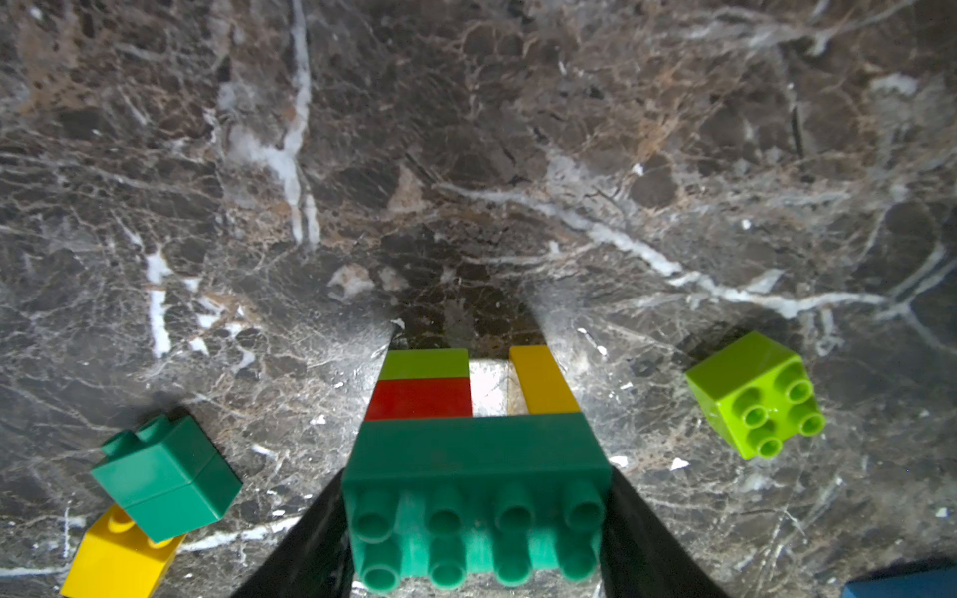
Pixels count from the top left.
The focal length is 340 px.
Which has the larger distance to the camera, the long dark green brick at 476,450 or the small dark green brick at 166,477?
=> the small dark green brick
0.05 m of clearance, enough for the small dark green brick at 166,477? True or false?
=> true
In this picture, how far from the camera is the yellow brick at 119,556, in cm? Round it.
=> 14 cm
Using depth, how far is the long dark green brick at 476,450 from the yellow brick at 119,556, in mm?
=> 168 mm
